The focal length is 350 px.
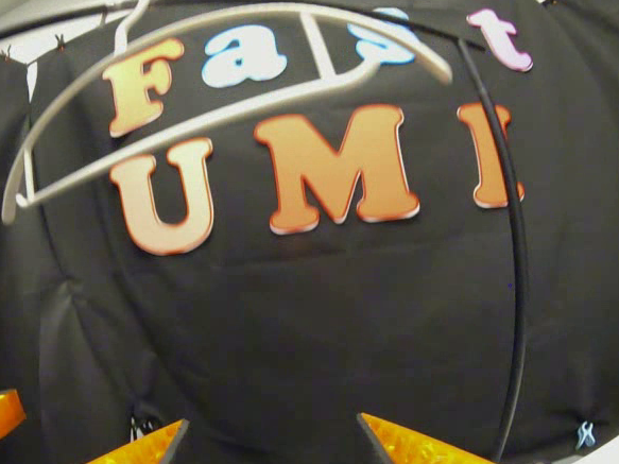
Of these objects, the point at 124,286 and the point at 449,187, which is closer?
the point at 449,187

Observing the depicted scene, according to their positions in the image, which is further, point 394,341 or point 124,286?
point 124,286

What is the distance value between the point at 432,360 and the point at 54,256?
1.199 m

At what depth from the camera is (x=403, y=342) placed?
2.586 feet

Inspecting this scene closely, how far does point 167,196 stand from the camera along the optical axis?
89.8 centimetres

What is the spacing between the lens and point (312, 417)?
79.9cm

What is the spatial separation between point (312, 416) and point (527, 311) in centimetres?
70.1

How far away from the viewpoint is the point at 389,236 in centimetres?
81.5

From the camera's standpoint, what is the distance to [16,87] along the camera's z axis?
0.785 meters

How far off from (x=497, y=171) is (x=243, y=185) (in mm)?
662

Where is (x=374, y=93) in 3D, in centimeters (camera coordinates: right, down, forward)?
(17.7, -40.7, 80.8)

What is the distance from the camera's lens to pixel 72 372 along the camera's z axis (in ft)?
2.555

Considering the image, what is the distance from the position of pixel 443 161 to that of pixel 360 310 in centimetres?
46.9

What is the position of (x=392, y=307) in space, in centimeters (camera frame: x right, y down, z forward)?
(20.8, 20.5, 80.1)

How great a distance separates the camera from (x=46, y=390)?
0.670m

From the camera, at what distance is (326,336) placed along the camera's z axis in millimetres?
818

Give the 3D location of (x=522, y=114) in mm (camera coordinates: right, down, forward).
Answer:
(604, -385, 759)

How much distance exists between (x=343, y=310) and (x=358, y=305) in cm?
4.0

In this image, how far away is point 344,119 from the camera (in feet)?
2.698

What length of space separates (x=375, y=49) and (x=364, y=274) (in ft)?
2.248
